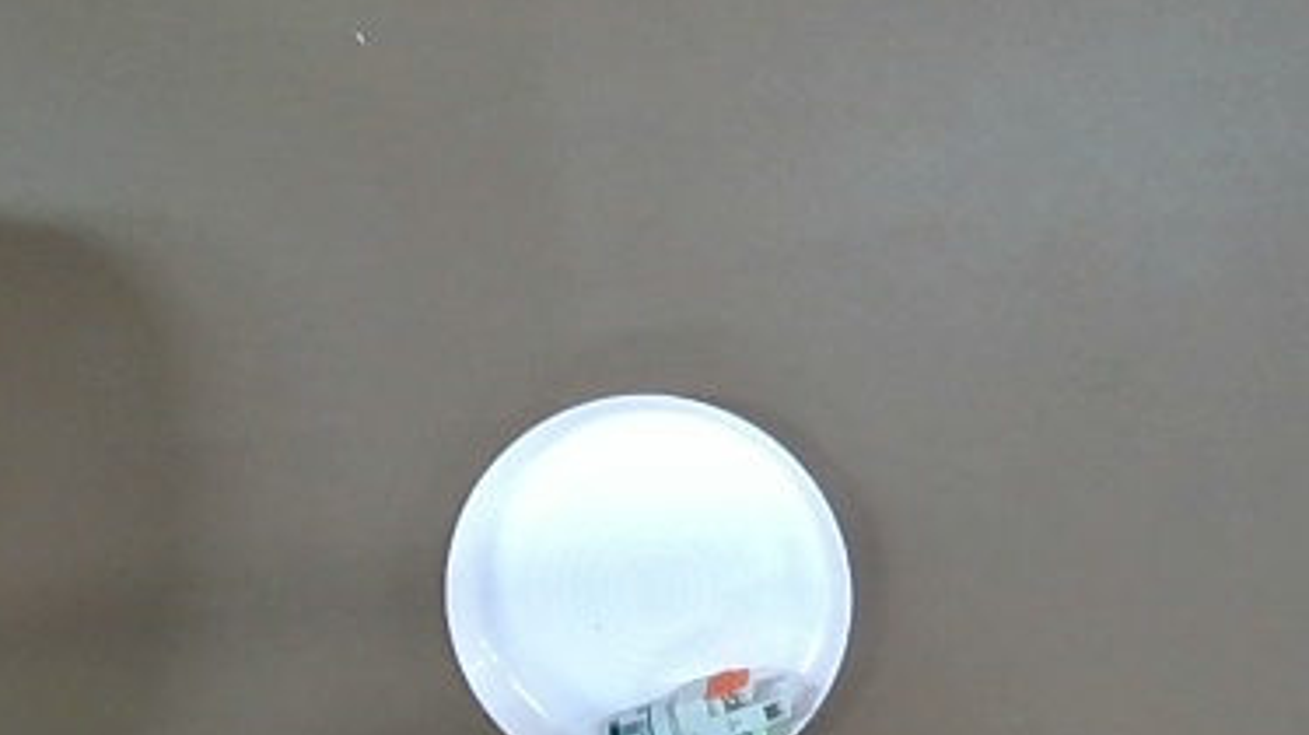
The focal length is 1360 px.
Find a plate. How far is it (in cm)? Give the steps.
Location: (645, 547)
Edges: (449, 595), (852, 595)
Apparent size = 852 − 449 = 403 px
Actual size ≈ 18.3 cm
Distance = focal length × actual size ÷ apparent size = 1360 × 18.3 ÷ 403 = 61.8 cm
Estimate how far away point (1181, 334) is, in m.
0.610
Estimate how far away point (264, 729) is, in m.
0.647
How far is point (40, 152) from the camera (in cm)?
60.8
